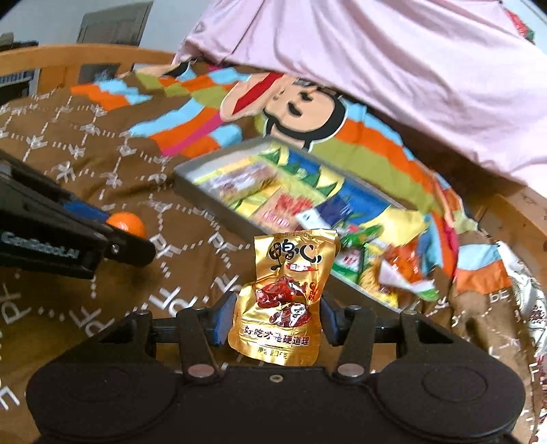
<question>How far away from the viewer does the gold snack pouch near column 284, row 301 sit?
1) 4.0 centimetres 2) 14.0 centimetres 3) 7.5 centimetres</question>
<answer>2)</answer>
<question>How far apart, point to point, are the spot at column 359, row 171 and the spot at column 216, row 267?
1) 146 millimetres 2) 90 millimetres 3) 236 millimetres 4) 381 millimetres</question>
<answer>4)</answer>
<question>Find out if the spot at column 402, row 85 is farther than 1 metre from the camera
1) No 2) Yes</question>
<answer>1)</answer>
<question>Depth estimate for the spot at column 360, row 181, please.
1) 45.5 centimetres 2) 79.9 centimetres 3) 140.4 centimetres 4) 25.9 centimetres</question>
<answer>1)</answer>
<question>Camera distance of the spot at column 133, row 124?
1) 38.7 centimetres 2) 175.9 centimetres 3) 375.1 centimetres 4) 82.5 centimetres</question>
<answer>1)</answer>
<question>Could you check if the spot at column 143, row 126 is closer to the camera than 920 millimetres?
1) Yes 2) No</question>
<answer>1)</answer>
